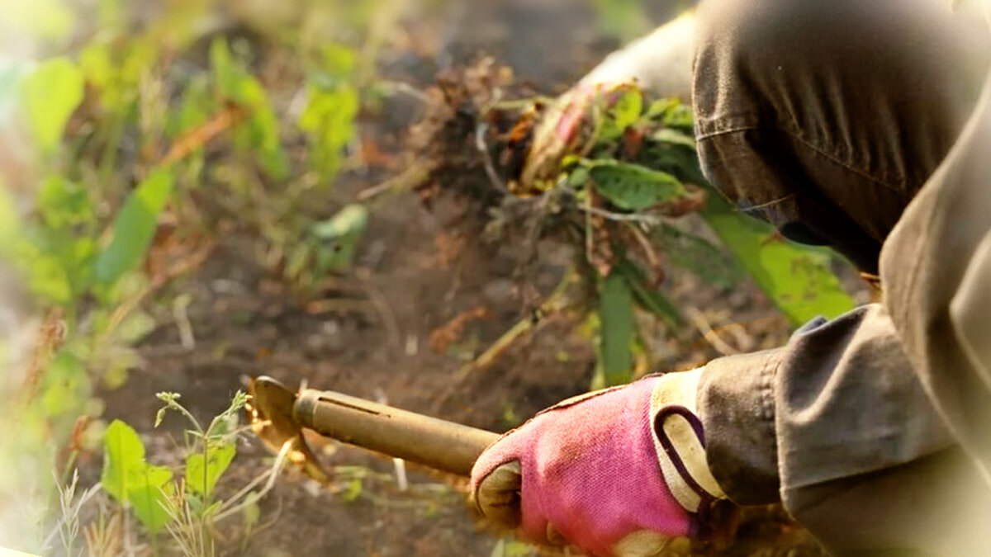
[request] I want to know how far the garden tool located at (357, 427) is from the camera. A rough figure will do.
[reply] about 147 centimetres
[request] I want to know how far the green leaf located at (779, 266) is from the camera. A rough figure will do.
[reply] about 163 centimetres
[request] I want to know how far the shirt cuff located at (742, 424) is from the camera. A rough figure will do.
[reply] about 124 centimetres
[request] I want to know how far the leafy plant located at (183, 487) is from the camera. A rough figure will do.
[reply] about 139 centimetres
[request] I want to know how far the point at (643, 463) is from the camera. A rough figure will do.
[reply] about 129 centimetres
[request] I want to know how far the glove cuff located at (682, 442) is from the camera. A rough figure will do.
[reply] about 128 centimetres
